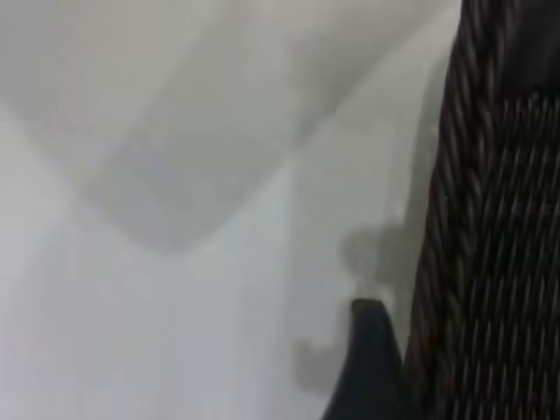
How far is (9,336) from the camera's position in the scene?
1.083 ft

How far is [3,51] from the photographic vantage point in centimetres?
33.5

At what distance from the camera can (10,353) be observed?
12.97 inches

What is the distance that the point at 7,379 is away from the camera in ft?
1.082

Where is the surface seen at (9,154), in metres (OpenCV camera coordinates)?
(-0.170, -0.038, 0.332)

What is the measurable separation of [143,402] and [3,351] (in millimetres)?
101

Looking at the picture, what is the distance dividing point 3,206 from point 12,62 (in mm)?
89

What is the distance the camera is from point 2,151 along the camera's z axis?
33.3cm

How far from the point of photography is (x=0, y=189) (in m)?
0.334

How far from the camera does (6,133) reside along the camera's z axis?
33.1cm

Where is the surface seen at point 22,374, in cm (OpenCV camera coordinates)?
(-15.8, 9.5, 32.5)

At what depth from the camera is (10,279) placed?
32.9cm
